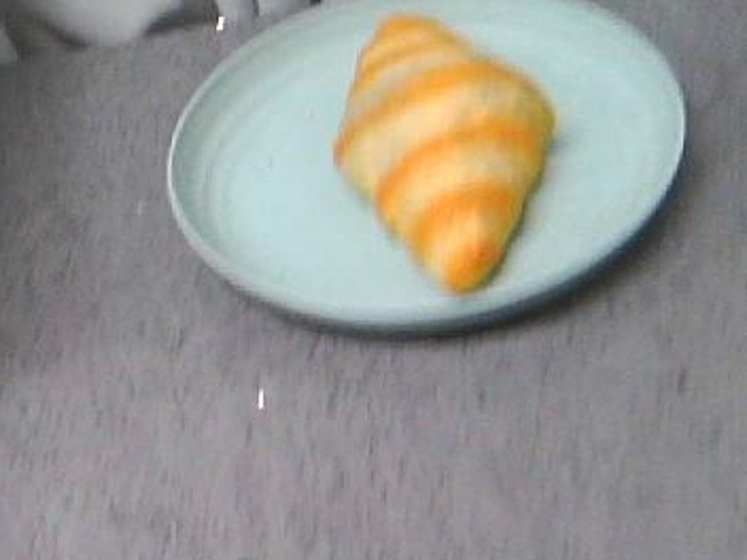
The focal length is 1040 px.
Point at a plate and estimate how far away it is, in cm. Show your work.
Pixel: (264, 204)
Edges: (168, 155), (680, 155)
Size in pixels = 680 - 168 = 512 px
Physical size: about 19.6 cm
Depth = focal length * physical size / size in pixels = 1040 * 19.6 / 512 = 39.8 cm
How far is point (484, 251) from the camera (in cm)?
36.7
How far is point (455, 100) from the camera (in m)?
0.384
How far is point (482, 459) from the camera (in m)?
0.339
